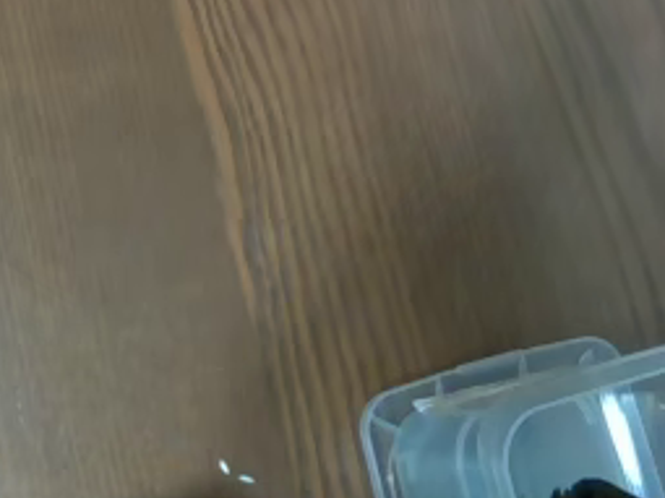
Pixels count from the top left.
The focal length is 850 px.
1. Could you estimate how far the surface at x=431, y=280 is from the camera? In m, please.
0.430m
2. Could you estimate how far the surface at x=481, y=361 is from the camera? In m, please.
0.429m
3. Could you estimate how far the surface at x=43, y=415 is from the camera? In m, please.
0.349m
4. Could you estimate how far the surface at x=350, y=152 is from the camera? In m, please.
0.426m
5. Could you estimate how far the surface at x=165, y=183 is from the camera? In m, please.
0.387m
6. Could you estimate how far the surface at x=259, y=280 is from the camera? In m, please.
0.397m
